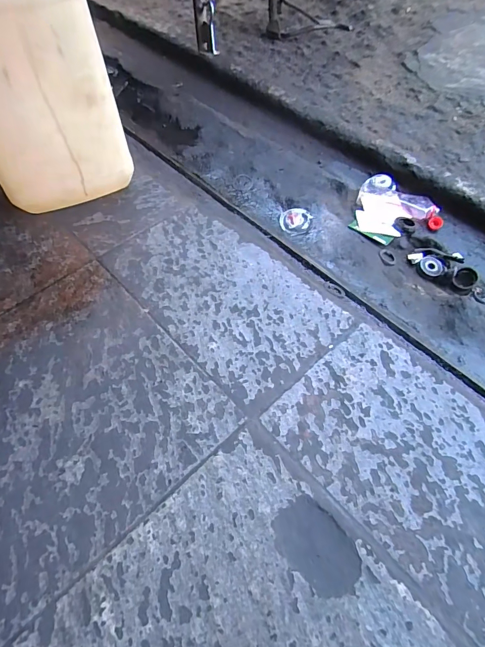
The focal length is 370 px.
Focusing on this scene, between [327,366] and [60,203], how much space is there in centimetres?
42.7

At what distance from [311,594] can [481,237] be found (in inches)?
22.01

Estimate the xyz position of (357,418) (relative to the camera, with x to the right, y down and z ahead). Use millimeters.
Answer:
(116, 96, 375)

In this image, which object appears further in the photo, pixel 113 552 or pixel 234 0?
pixel 234 0

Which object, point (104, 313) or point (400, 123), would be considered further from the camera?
point (400, 123)

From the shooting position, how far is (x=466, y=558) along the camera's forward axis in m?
0.308

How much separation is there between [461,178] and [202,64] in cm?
61.6

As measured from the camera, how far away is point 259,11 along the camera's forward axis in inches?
37.95

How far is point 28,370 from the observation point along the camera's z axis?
403mm

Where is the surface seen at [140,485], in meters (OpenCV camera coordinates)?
(-0.094, 0.149, 0.341)

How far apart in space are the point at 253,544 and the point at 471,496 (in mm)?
201

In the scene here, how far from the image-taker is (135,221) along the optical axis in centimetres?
52.4

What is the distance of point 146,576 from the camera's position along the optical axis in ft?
0.999

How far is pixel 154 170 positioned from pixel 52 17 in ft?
0.797

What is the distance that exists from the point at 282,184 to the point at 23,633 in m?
0.623

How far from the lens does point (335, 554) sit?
1.022ft

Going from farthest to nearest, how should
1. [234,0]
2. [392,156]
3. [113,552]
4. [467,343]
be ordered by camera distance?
[234,0] → [392,156] → [467,343] → [113,552]

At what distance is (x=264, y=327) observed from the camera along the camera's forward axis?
430 millimetres

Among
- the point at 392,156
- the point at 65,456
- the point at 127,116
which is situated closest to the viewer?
the point at 65,456

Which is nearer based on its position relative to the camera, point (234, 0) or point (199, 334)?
point (199, 334)

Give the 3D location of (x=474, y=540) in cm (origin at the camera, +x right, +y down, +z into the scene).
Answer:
(19.7, 18.4, 31.5)

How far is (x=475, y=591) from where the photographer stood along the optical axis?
11.68 inches

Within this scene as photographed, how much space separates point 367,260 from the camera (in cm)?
54.2
